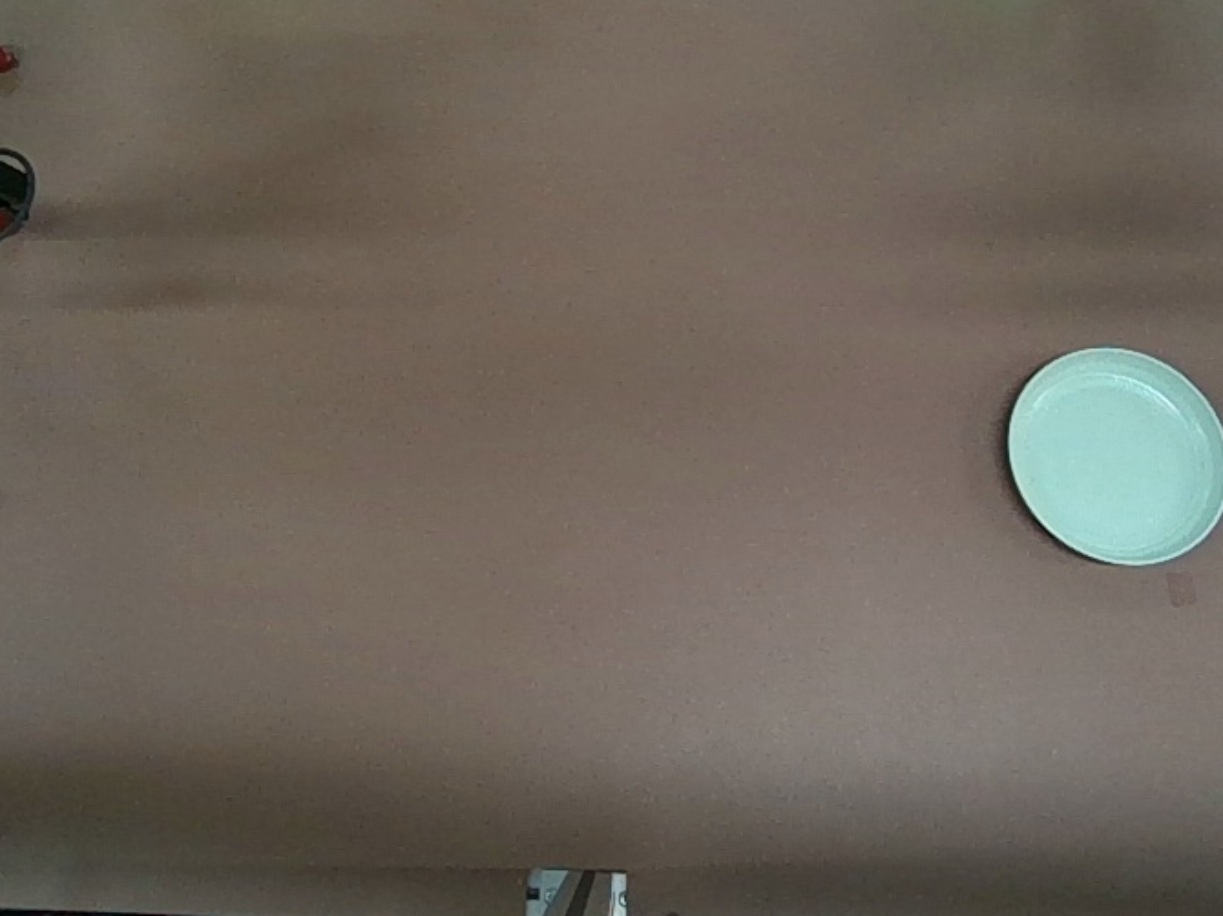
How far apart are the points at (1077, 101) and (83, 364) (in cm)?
99.8
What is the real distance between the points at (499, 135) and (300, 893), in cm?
70.5
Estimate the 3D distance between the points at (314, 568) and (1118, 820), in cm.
70.7
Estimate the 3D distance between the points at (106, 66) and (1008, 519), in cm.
98.1
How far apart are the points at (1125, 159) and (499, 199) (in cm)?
61.6
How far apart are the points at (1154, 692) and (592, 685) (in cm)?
47.8
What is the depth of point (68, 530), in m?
1.05
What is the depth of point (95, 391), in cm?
109.9
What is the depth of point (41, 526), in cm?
105.9
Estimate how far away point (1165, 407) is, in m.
1.08
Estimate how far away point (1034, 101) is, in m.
1.19
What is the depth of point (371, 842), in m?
0.97
